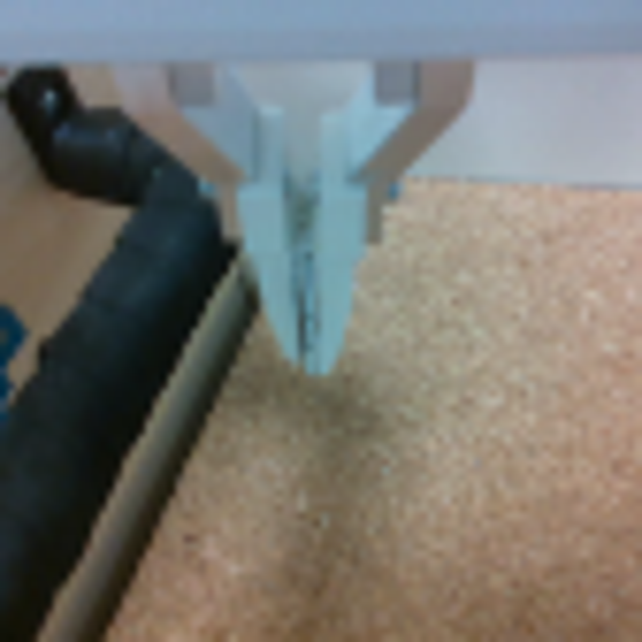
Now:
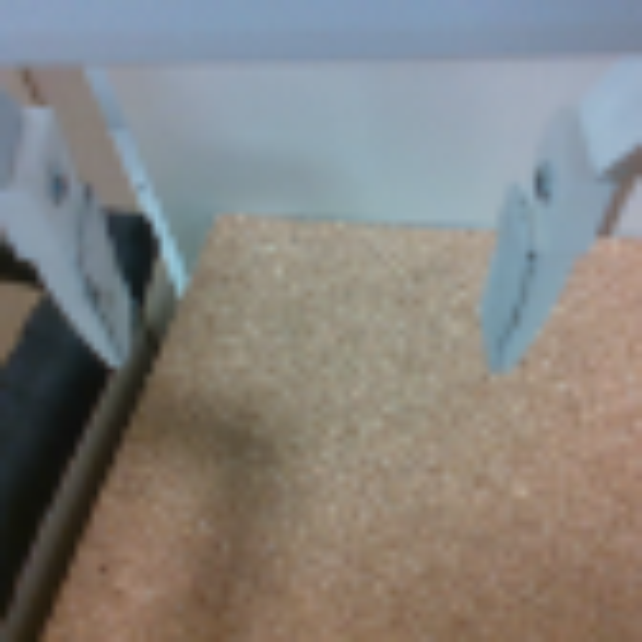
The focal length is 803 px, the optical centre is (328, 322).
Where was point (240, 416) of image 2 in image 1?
[343, 383]
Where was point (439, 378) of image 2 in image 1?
[572, 349]
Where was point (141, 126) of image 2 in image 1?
[249, 75]
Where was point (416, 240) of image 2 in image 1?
[546, 200]
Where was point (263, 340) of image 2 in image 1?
[371, 303]
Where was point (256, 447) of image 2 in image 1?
[359, 416]
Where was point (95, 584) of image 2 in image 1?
[180, 554]
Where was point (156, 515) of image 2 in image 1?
[248, 484]
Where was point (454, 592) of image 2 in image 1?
[589, 592]
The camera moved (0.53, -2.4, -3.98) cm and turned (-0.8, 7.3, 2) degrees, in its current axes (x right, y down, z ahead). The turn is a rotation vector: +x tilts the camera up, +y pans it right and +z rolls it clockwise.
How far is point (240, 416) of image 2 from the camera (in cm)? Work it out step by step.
In image 1: (343, 383)
Lens distortion: small
Corrected for the turn = (343, 383) rotated by (0.8, -7.3, -2) degrees = (242, 373)
Parallax in y = 373 − 416 = -43 px
Pixels from centre = 373 − 322 = 51 px
Depth = (focal length × move down − pixels from centre × move ahead) / parallax = (803 × (-2.4) − 51 × (-3.98)) / (-43) = (-1927.2 − (-202.98)) / (-43) = -1724.22 / (-43) = 40.1 cm
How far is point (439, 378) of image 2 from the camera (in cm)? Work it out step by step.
In image 1: (572, 349)
Lens distortion: small
Corrected for the turn = (572, 349) rotated by (0.8, -7.3, -2) degrees = (464, 331)
Parallax in y = 331 − 378 = -47 px
Pixels from centre = 331 − 322 = 9 px
Depth = (focal length × move down − pixels from centre × move ahead) / parallax = (803 × (-2.4) − 9 × (-3.98)) / (-47) = (-1927.2 − (-35.82)) / (-47) = -1891.38 / (-47) = 40.2 cm
